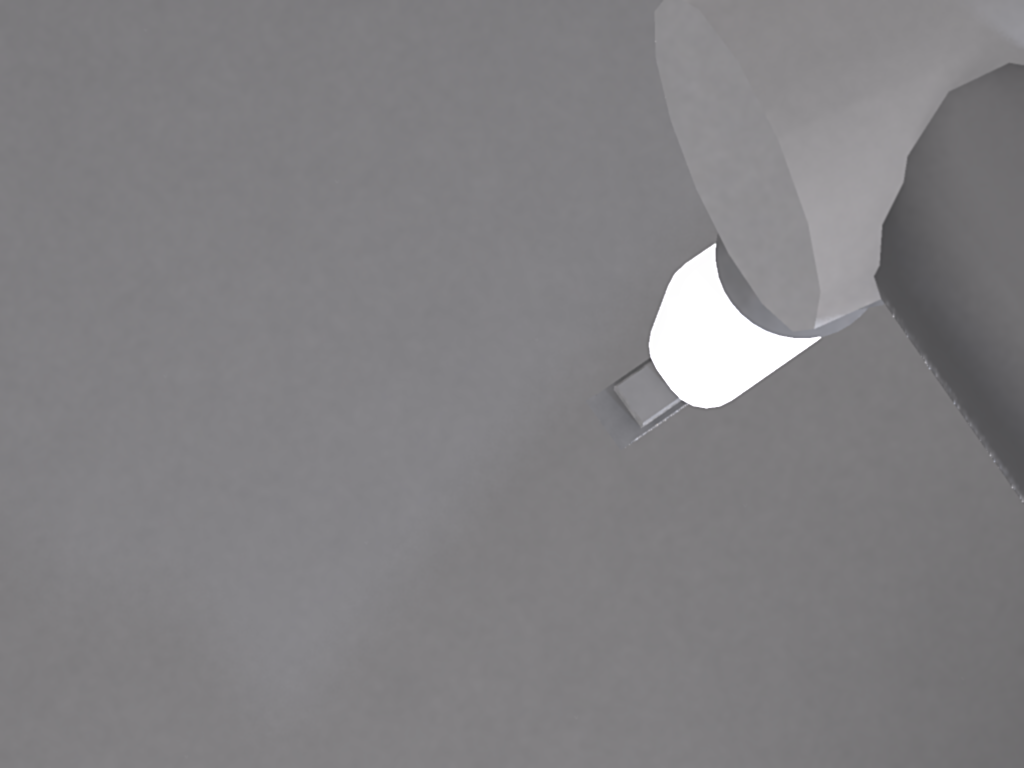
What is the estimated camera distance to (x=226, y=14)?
1.540m

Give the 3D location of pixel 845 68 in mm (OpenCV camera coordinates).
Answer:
(52, -49, 259)

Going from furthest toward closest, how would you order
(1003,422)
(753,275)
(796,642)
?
(796,642) → (753,275) → (1003,422)

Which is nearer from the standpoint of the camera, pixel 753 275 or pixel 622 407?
pixel 753 275

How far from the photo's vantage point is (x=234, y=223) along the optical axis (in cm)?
149.7

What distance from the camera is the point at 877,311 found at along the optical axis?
1476 mm

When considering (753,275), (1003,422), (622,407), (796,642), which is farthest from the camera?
(796,642)

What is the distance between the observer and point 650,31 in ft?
5.033

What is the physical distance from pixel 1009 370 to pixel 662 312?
0.580 feet

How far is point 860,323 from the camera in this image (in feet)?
4.836

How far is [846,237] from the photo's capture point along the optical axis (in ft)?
0.868

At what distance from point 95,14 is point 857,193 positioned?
1.388 m

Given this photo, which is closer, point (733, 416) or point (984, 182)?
point (984, 182)

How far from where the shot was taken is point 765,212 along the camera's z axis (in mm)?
281

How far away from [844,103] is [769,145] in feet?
0.043

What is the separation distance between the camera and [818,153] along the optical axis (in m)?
0.258

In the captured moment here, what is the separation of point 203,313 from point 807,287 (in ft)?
4.089

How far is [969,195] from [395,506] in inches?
47.53

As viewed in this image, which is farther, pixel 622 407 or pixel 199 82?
pixel 199 82

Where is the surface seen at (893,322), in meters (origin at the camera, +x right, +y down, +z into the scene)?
(0.336, -0.054, 1.474)

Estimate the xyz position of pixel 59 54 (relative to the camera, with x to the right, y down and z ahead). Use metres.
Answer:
(-0.415, -0.302, 1.532)

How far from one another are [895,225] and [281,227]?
1266 mm

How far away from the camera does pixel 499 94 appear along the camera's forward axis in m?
1.522
